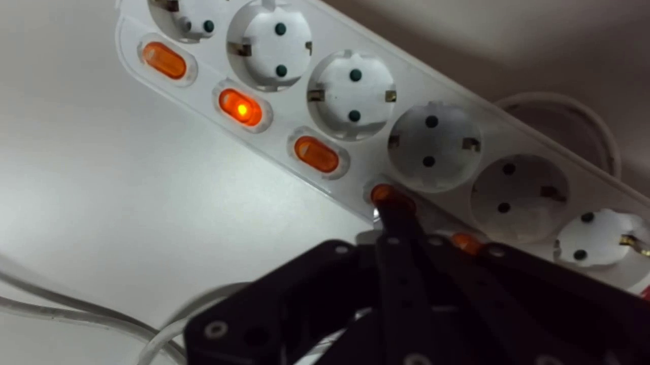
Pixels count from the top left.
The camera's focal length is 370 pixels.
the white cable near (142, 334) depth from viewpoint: 26 cm
